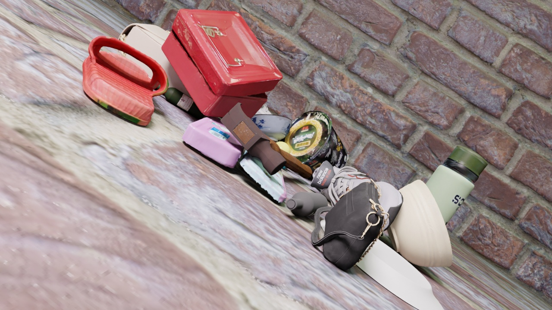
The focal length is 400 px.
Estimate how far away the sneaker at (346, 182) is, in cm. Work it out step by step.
Edge pixels: (313, 172), (398, 211)
Real size across the view ≈ 17.0 cm
Apparent size = √((398 - 313)² + (211 - 172)²) = 94 px
Depth = focal length × real size / apparent size = 400 × 17.0 / 94 = 72.3 cm
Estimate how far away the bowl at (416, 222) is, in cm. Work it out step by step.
Edge pixels: (414, 180), (447, 266)
Real size across the view ≈ 15.8 cm
Apparent size = √((447 - 414)² + (266 - 180)²) = 92 px
Depth = focal length × real size / apparent size = 400 × 15.8 / 92 = 68.7 cm
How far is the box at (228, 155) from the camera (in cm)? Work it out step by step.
Edge pixels: (186, 128), (286, 192)
Real size across the view ≈ 16.8 cm
Apparent size = √((286 - 186)² + (192 - 128)²) = 119 px
Depth = focal length × real size / apparent size = 400 × 16.8 / 119 = 56.5 cm
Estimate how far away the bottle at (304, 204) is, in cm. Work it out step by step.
Edge pixels: (285, 203), (328, 203)
Real size across the view ≈ 5.3 cm
Apparent size = 328 - 285 = 43 px
Depth = focal length × real size / apparent size = 400 × 5.3 / 43 = 49.3 cm
